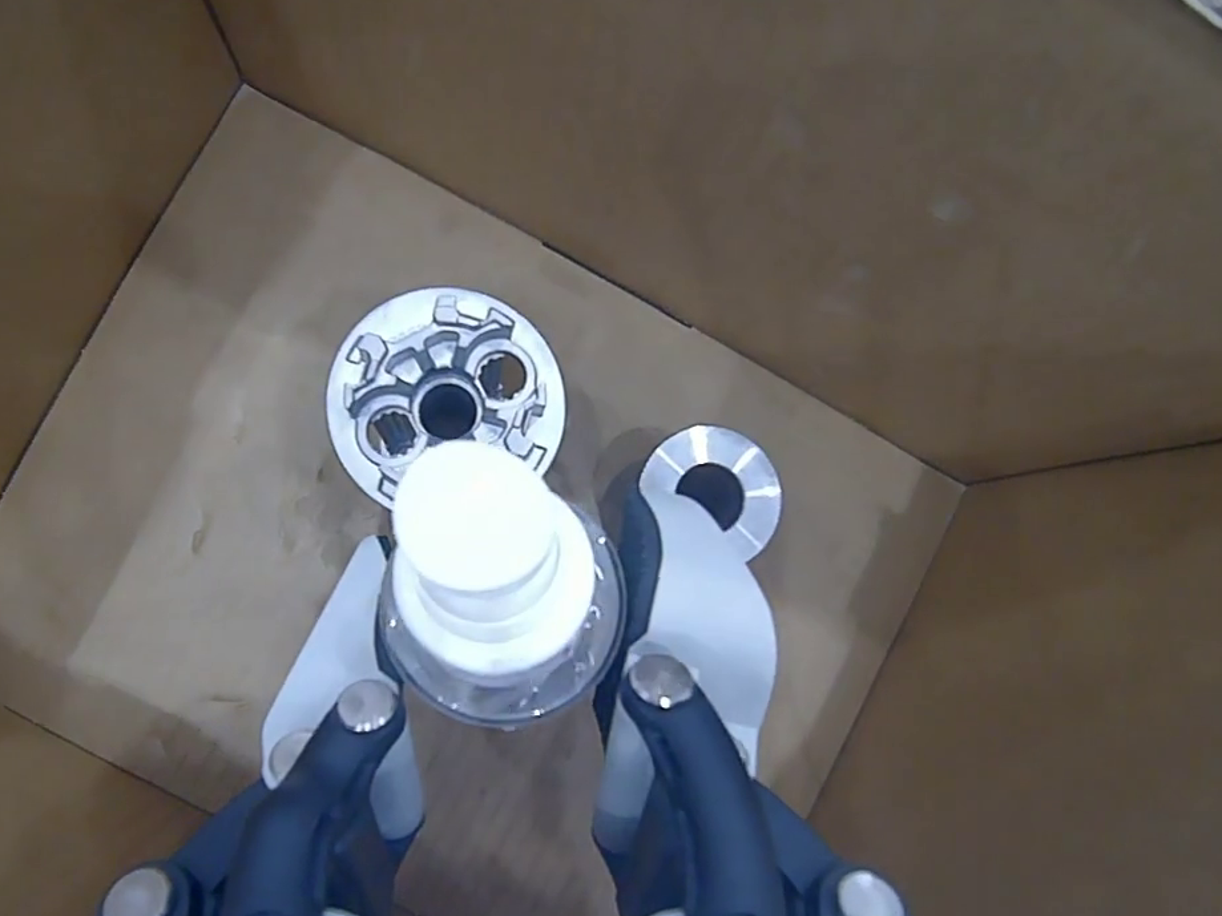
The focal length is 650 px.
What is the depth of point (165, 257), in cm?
20.9
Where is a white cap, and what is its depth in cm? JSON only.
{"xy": [495, 559], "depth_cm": 7.6}
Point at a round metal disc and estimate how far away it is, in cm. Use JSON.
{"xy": [690, 461], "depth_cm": 16.7}
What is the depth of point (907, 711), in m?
0.21
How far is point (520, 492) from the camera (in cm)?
7.8
